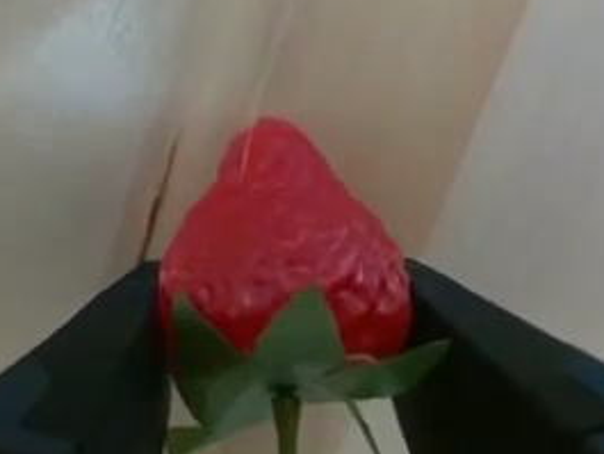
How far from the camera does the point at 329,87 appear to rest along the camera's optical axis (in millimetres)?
101

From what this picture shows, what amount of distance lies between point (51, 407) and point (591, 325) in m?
0.082

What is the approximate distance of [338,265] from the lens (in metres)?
0.086

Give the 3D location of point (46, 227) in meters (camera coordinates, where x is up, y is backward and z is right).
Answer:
(0.000, -0.101, -0.036)

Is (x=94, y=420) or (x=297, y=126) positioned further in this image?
(x=297, y=126)

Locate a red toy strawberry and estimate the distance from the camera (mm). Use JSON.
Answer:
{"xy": [283, 252], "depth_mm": 85}

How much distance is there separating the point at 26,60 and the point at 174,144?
0.023m

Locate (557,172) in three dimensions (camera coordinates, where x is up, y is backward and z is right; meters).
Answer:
(0.008, -0.108, 0.035)

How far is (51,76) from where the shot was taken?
96 mm

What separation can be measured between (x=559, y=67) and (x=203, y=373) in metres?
0.063

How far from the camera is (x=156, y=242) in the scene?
104 millimetres

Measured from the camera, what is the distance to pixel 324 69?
100 mm

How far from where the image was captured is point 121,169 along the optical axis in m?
0.100

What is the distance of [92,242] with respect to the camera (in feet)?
0.337

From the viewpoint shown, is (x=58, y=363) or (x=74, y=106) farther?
(x=74, y=106)

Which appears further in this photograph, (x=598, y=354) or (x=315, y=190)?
(x=598, y=354)

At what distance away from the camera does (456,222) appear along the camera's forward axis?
108mm
